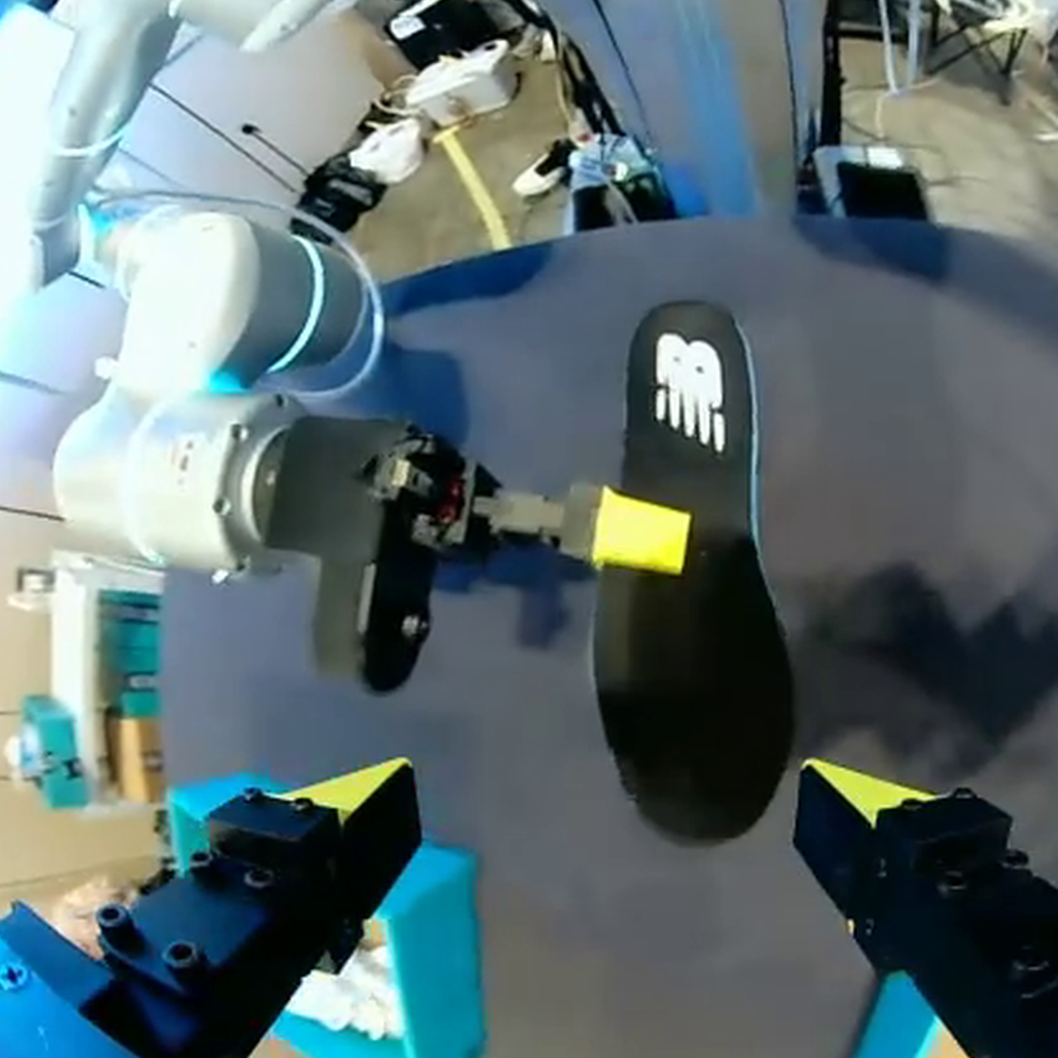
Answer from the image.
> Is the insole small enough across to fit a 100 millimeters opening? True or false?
true
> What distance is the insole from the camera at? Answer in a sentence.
From the viewpoint of this photo, the insole is 216 millimeters away.
